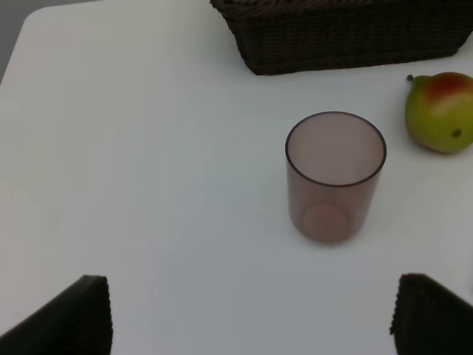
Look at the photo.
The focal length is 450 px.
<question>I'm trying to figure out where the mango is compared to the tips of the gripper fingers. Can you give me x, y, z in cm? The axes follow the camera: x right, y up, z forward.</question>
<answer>15.4, 8.4, 23.1</answer>
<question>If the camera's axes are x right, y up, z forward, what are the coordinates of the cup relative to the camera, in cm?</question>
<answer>7.3, 0.3, 34.0</answer>
